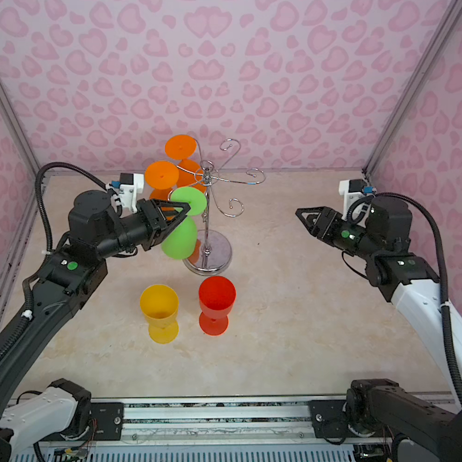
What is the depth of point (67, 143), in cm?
116.6
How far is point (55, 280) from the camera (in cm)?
51.6
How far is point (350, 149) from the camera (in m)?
1.20
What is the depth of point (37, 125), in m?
1.11
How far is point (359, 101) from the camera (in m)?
1.06
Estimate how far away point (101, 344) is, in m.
0.86
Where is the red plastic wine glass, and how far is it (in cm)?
(216, 295), 76.4 cm
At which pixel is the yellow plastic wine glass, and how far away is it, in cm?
(159, 305), 79.6 cm
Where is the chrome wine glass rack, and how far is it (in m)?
(209, 257), 1.014 m
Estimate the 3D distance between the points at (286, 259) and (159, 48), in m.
0.69
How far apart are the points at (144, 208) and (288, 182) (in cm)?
74.5
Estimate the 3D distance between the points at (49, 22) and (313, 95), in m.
0.76
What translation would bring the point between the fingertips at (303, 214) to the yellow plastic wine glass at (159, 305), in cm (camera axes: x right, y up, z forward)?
-32.7, -21.0, 0.4
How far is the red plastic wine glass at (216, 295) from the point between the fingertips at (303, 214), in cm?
26.9
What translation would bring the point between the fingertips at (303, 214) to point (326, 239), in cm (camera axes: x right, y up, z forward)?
1.4, -4.7, -9.7
